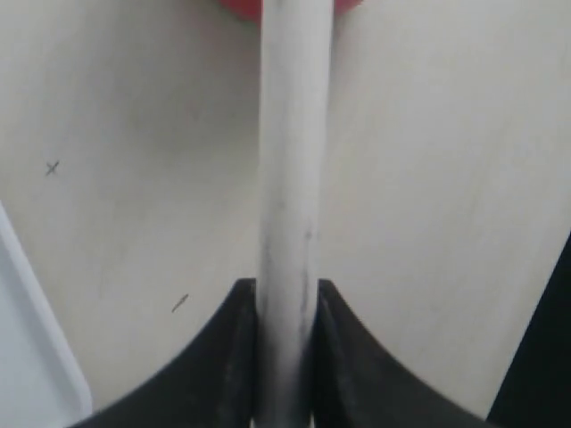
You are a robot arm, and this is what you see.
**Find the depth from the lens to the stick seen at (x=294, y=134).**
Around 0.08 m

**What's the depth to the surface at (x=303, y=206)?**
Around 0.08 m

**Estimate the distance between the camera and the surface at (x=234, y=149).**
Around 0.27 m

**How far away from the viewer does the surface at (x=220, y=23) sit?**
Around 0.26 m

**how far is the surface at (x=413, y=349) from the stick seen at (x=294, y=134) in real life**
Around 0.24 m

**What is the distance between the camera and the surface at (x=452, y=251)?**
Around 0.29 m

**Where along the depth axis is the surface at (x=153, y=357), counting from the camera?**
Around 0.26 m

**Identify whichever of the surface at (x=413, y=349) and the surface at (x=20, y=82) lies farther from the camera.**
The surface at (x=413, y=349)

